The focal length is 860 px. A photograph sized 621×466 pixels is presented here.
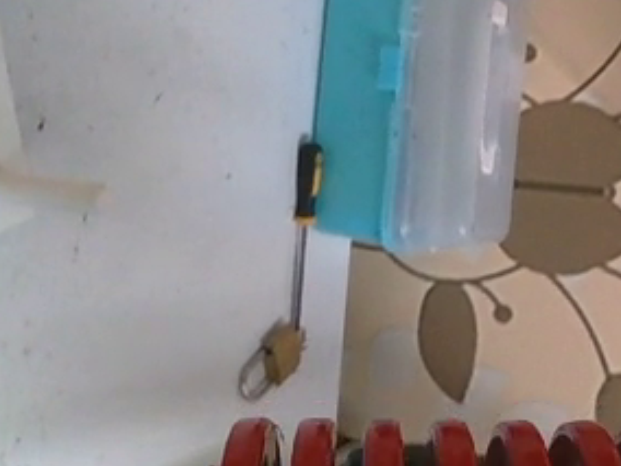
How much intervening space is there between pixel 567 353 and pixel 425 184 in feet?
0.74

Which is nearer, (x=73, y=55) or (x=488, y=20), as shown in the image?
(x=73, y=55)

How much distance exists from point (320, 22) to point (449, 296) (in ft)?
0.92

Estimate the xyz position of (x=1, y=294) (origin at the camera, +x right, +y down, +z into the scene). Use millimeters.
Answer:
(-142, 29, 429)

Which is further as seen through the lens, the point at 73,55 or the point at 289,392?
the point at 289,392

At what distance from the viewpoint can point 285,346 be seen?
25.56 inches

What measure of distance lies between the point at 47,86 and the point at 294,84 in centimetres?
23.7

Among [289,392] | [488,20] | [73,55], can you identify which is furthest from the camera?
[289,392]

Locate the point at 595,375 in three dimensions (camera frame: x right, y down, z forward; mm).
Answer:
(250, 125, 720)

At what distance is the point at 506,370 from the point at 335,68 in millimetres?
313

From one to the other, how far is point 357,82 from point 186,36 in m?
0.16

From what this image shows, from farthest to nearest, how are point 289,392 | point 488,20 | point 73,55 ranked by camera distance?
point 289,392, point 488,20, point 73,55

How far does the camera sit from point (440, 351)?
31.35 inches

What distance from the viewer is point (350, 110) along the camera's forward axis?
655 mm

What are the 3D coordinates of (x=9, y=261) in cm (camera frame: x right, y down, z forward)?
(-13.9, 1.4, 43.1)

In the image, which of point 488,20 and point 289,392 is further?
point 289,392

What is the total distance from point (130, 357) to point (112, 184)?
101 mm

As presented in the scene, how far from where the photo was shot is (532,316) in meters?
0.75

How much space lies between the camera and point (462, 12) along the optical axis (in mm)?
622

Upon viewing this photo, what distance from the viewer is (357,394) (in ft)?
2.77

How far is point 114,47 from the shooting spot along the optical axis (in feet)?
1.57

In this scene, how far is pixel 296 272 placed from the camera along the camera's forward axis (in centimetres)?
67.4

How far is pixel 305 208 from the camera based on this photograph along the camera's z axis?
659 millimetres
